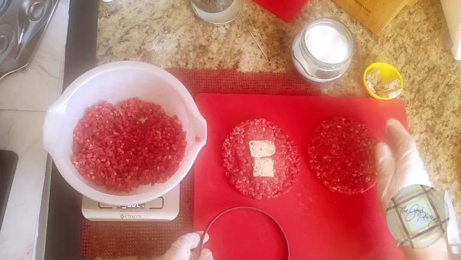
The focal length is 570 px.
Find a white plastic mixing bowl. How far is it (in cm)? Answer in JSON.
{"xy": [115, 92], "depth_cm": 87.0}
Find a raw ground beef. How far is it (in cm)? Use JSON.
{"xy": [127, 145], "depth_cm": 85.6}
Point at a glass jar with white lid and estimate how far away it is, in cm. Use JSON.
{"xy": [323, 50], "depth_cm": 92.8}
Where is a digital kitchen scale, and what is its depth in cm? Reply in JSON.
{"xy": [134, 210], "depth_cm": 85.9}
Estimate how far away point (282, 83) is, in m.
0.96
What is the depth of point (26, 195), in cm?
79.9
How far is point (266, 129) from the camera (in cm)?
92.0
